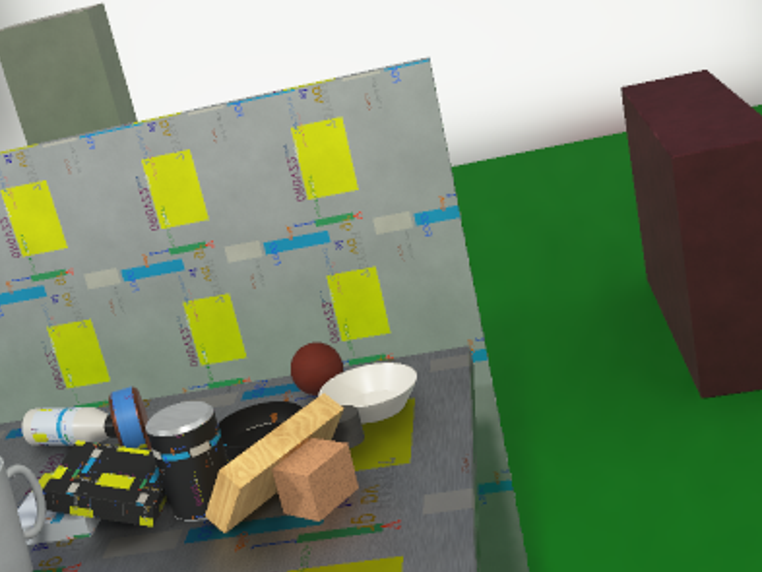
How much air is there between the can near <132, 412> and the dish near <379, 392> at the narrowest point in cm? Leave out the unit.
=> 20.9
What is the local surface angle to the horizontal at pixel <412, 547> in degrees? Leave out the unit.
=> 0
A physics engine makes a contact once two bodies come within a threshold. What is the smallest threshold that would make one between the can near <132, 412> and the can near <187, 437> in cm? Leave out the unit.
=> 11.0
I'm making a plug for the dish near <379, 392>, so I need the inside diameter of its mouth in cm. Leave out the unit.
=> 11.5
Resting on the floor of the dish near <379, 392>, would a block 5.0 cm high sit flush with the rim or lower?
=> No.
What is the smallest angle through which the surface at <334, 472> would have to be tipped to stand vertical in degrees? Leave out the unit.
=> 1
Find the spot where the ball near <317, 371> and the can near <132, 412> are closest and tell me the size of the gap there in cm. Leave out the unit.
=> 18.7
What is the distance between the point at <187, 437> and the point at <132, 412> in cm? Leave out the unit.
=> 19.6
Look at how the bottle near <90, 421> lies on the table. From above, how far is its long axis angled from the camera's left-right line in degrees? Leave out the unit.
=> 21
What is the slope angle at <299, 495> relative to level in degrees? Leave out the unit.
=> 90
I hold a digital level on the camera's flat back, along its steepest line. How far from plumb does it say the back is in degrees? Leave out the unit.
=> 19
